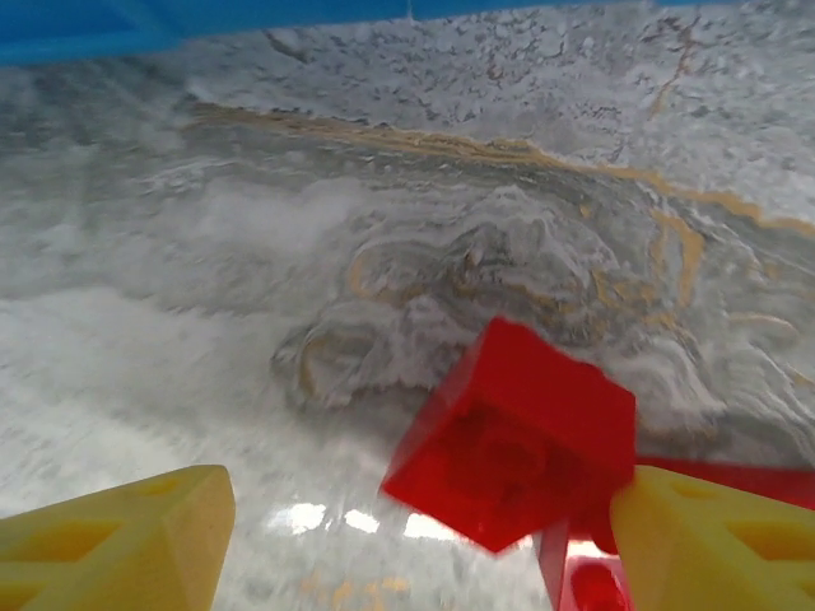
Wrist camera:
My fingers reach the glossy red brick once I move 0.017 metres right, 0.012 metres up and 0.001 metres forward.
